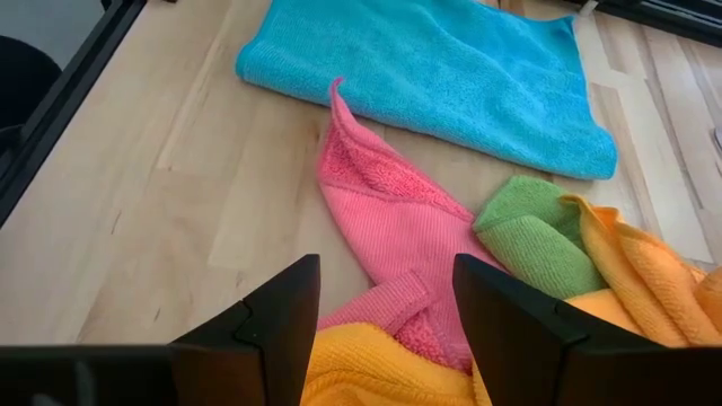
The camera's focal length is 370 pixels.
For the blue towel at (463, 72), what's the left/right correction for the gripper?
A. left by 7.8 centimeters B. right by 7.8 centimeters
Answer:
B
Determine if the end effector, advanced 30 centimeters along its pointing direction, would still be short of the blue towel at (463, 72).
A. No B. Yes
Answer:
A
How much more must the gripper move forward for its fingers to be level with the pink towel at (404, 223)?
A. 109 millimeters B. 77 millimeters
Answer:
A
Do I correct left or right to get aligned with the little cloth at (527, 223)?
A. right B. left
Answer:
A
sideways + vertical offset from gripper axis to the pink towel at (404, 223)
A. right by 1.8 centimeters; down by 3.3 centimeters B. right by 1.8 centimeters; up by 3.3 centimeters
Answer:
A
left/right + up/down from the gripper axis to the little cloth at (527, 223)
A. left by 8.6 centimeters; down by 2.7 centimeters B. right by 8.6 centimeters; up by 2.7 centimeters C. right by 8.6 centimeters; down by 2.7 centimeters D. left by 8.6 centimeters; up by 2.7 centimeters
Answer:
C
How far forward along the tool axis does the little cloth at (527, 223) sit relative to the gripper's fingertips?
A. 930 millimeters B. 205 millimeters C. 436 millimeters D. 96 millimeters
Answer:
D
